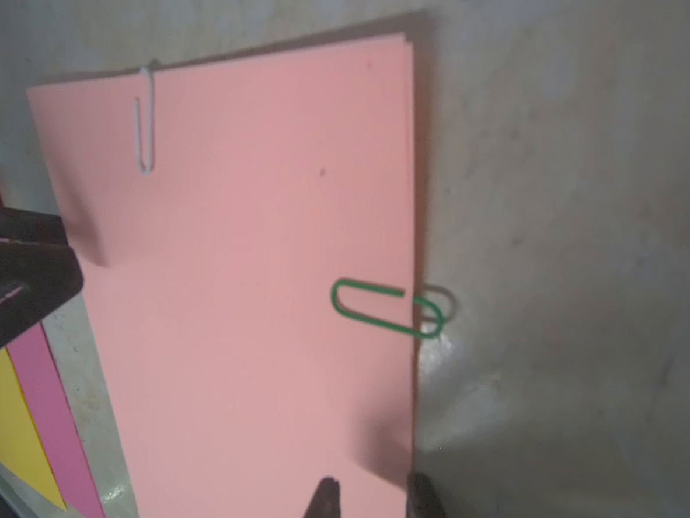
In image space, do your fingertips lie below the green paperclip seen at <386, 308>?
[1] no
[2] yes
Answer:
[2]
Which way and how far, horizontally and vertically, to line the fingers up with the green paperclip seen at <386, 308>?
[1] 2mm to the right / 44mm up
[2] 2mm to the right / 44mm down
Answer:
[1]
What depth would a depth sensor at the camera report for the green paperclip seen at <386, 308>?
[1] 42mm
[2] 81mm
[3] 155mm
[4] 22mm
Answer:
[2]
